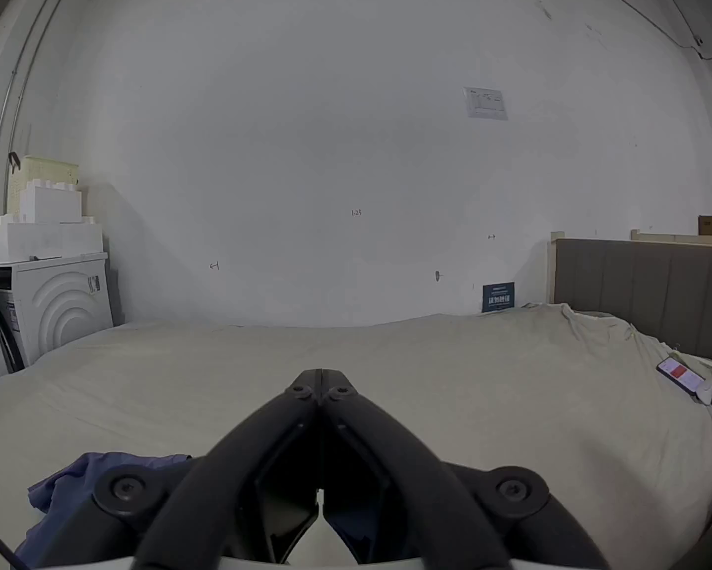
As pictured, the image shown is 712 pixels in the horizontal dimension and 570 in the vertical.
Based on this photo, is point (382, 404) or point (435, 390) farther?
point (435, 390)

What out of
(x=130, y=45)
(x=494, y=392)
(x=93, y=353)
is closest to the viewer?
(x=494, y=392)

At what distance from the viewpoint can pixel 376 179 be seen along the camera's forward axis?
1126mm

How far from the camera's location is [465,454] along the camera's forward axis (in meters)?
0.41

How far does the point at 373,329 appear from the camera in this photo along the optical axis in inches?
42.39

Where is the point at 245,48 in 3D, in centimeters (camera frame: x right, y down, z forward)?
(-51.7, -116.0, 97.1)

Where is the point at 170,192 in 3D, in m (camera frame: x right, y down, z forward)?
(-0.880, -0.425, 1.088)

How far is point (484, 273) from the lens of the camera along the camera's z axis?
1.21m

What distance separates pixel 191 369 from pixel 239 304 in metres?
0.53

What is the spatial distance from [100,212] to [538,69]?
8.508ft

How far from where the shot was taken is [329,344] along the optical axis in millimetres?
937

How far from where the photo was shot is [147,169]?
3.471 ft

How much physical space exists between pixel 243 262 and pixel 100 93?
1.51 meters

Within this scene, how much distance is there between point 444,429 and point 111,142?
6.281 feet

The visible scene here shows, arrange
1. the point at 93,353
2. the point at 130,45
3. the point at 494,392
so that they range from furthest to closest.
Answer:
the point at 130,45 → the point at 93,353 → the point at 494,392

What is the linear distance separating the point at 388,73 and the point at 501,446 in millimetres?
1397

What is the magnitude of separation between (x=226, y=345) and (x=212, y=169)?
78.8cm

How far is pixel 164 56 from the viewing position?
3.075 feet

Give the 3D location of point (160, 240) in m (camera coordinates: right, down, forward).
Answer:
(-0.945, -0.197, 1.126)

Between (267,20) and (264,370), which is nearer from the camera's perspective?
(264,370)

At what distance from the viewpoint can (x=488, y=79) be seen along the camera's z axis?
41.43 inches

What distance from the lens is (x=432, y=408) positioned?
0.56m

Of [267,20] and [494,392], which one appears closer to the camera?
[494,392]
